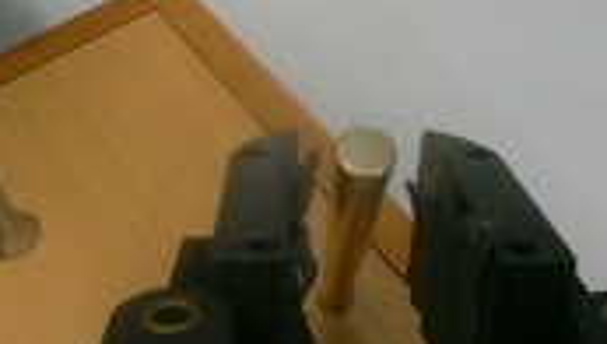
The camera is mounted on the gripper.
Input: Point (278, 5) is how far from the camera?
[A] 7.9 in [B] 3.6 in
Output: [A]
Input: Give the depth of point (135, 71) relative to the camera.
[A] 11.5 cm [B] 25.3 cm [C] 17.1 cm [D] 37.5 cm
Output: [C]
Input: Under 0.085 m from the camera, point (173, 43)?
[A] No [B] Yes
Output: [A]
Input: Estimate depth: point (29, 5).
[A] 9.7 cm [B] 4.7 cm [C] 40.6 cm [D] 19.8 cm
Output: [D]
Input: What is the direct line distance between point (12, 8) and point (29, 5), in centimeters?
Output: 0.5 cm.
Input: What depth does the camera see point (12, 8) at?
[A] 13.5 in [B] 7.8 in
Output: [B]
